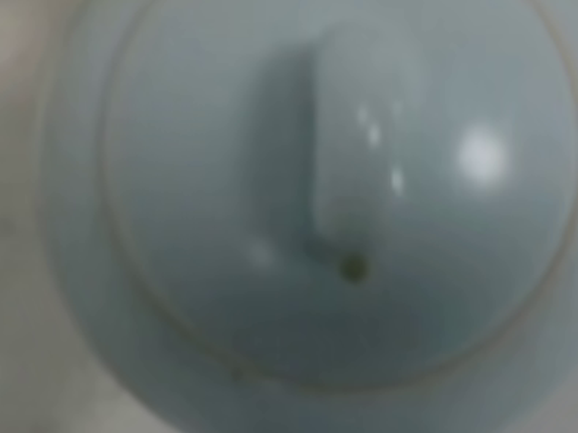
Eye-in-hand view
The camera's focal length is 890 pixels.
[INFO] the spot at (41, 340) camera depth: 0.221 m.
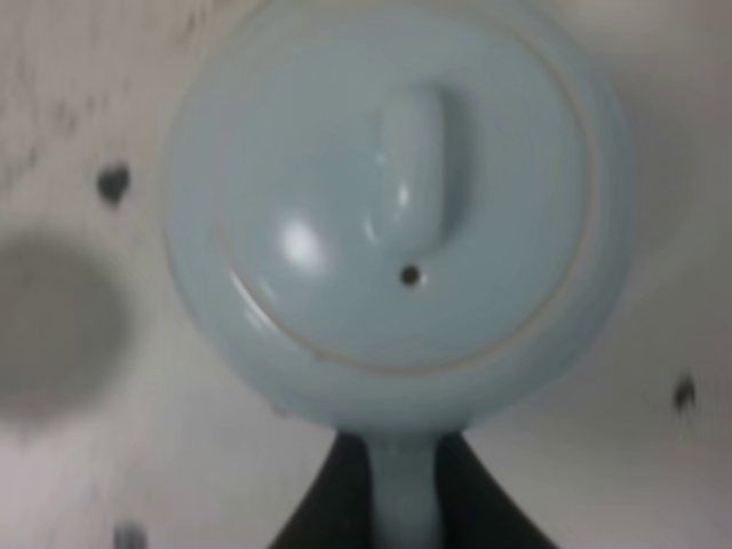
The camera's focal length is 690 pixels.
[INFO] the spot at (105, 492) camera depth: 0.201 m.
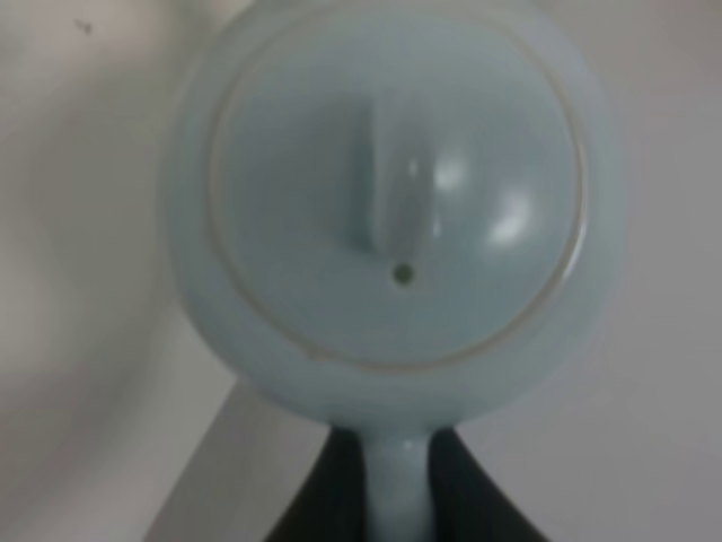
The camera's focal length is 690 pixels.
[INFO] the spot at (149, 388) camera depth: 0.233 m.
